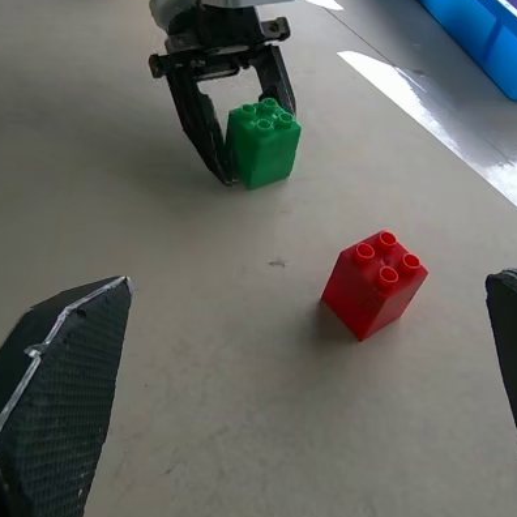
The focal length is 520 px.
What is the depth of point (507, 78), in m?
0.405
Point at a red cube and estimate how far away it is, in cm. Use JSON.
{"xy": [376, 278], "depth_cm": 21.6}
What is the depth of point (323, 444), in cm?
20.0
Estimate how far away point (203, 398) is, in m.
0.205
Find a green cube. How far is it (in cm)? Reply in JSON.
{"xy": [264, 135], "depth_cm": 26.6}
